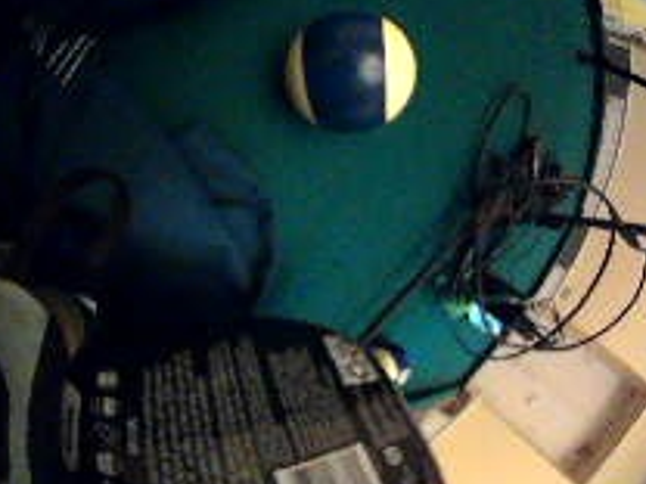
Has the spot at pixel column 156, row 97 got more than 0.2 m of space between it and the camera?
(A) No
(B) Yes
(A)
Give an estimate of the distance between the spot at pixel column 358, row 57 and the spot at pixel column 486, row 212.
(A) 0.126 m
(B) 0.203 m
(B)
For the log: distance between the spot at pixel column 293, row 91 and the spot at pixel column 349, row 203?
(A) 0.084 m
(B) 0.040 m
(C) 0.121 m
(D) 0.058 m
(A)
